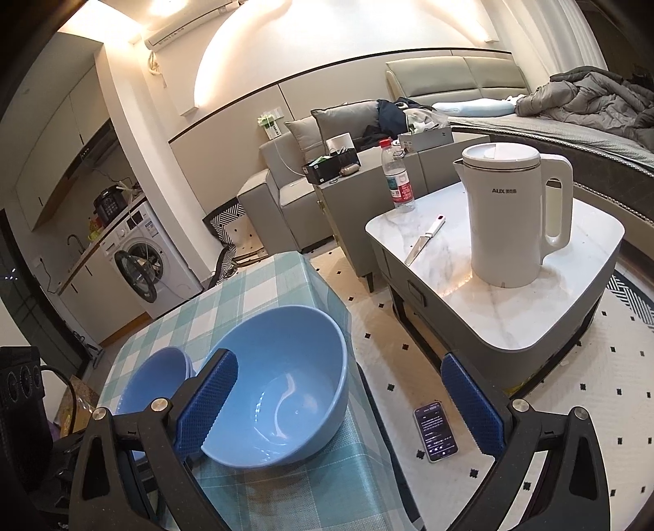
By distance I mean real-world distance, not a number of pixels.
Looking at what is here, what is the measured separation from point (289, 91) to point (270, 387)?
2127 millimetres

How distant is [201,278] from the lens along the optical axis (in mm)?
1701

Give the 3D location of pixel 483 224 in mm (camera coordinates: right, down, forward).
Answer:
(232, -94, 345)

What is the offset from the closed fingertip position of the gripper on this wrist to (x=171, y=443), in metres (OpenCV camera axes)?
(-0.048, 0.009, -0.081)

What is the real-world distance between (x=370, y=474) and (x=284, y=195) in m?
1.588

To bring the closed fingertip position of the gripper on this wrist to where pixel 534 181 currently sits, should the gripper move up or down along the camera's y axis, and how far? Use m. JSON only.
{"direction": "up", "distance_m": 0.181}

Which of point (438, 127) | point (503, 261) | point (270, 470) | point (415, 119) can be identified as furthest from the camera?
point (415, 119)

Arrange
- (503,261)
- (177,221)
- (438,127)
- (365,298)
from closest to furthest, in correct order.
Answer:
(503,261)
(438,127)
(365,298)
(177,221)

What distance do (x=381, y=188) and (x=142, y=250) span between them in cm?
168.3

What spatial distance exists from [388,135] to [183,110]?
165.1 centimetres

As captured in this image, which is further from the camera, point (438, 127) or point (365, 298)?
point (365, 298)

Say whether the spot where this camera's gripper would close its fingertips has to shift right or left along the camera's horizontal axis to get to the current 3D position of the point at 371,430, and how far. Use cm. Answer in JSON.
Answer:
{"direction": "right", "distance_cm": 4.2}

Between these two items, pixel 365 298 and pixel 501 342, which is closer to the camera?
pixel 501 342

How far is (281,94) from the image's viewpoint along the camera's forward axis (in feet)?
5.080

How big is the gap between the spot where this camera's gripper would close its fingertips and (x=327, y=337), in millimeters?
99

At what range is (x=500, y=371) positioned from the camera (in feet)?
1.086

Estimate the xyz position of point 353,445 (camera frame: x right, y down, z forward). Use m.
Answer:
(0.014, 0.154, 0.201)

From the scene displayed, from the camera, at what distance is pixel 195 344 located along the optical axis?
1.397 feet

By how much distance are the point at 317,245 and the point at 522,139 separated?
4.485 feet

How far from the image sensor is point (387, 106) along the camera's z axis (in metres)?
1.297

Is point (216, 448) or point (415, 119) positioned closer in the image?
point (216, 448)

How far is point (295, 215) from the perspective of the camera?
1.382 m

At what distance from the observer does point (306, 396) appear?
247 millimetres

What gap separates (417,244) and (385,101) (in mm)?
1369

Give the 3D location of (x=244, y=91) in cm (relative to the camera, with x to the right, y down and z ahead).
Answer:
(-76.2, -155.0, 148.2)

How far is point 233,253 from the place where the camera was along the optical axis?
2048mm

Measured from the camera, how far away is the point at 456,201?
67.1cm
